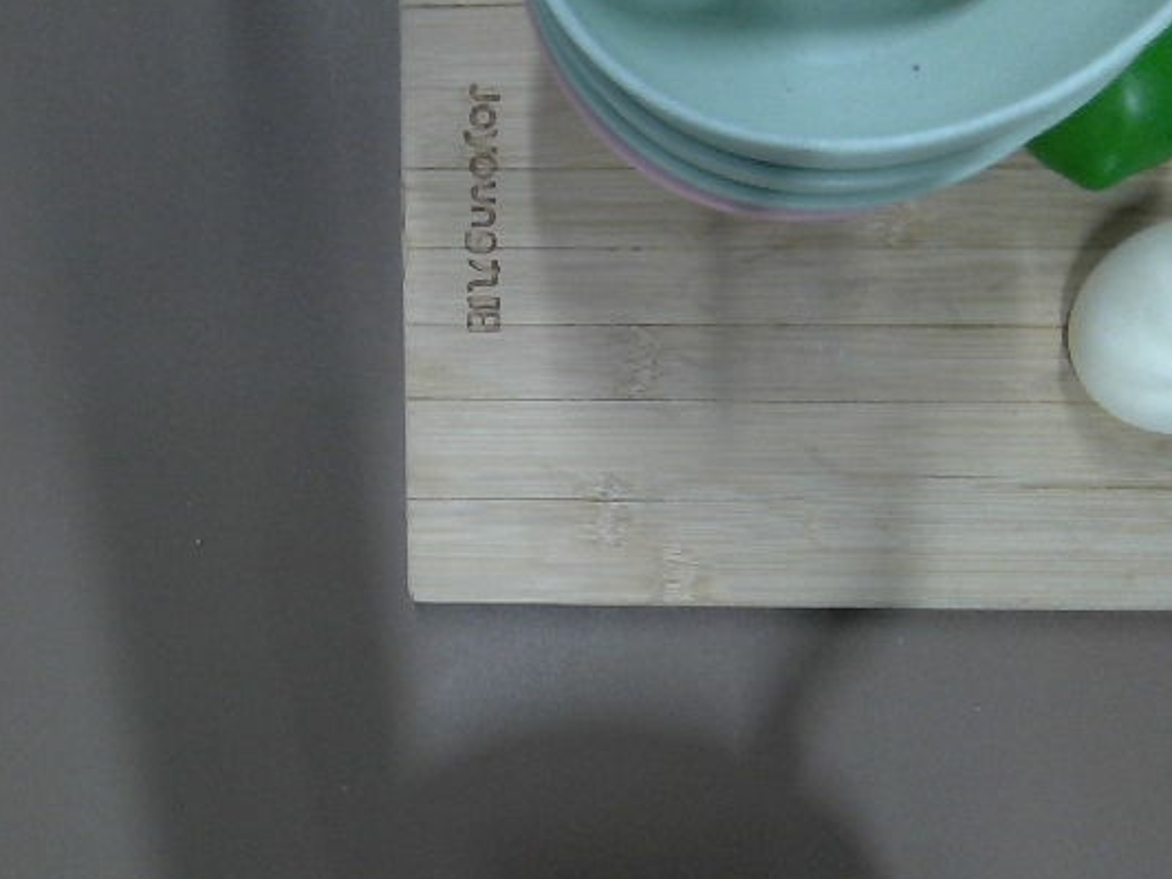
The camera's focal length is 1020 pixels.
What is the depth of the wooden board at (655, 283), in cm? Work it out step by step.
Actual span ≈ 19.7 cm
Edges: (406, 283), (1078, 283)
Apparent span = 1078 - 406 = 672 px
Distance = focal length × actual span / apparent span = 1020 × 19.7 / 672 = 29.9 cm
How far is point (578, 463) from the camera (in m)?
0.311
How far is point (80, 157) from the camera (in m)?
0.314
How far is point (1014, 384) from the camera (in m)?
0.302
